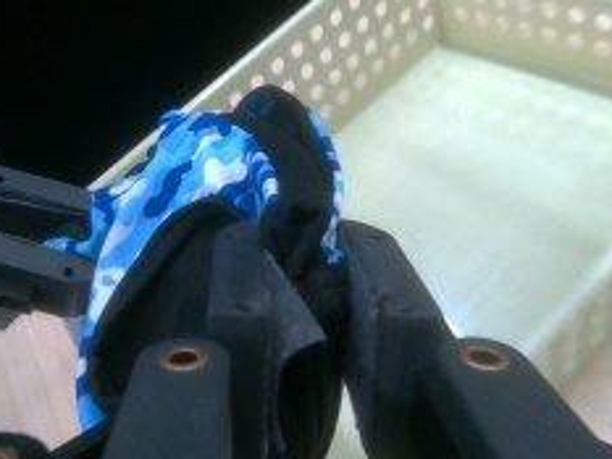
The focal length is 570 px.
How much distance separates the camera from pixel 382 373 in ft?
0.252

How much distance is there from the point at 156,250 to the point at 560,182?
9.38 inches

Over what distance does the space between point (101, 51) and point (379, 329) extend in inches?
34.91

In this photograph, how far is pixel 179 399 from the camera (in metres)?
0.060

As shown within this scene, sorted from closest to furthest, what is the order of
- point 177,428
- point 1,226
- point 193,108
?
1. point 177,428
2. point 1,226
3. point 193,108

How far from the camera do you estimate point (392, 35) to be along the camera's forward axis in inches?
14.10

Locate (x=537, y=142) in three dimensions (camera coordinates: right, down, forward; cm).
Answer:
(11.9, -4.5, 31.2)

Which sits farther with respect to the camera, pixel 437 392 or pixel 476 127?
pixel 476 127

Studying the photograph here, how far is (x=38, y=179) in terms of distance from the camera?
0.165m

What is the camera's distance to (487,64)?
1.177 ft

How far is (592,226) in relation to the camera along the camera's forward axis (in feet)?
0.898

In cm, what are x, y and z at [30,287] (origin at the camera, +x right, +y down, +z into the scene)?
(-7.7, 1.6, 15.2)

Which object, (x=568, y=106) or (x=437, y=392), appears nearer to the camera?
(x=437, y=392)

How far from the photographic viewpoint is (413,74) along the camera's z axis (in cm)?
37.5

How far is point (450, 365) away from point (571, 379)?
7.45 inches

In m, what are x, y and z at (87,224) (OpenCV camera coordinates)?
(-0.065, -0.002, 0.164)

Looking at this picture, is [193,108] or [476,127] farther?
[476,127]

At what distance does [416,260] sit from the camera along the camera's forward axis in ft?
0.964

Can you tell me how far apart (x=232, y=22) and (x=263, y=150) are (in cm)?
92.9

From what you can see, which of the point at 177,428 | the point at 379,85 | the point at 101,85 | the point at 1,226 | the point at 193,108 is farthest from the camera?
the point at 101,85

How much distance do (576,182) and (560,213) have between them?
0.020 m

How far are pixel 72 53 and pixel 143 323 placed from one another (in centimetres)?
82.8

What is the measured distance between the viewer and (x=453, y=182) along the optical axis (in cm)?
31.5
